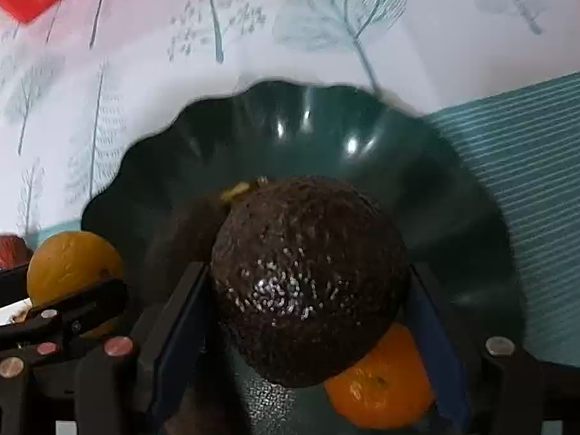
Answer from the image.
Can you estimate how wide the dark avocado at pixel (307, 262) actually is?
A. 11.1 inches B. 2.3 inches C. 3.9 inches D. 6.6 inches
B

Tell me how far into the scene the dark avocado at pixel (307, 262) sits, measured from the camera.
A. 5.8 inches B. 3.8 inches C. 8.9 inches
B

